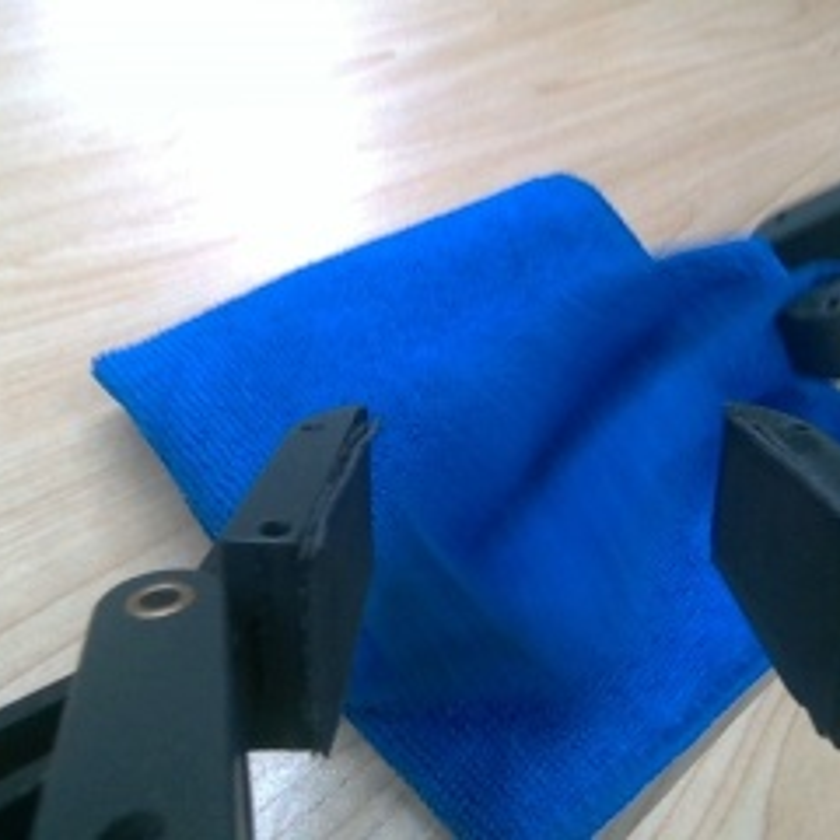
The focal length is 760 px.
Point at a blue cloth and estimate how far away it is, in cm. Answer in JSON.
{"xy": [523, 610], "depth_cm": 14.9}
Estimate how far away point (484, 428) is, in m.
0.162
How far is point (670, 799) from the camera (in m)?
0.148
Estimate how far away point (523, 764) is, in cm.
14.2
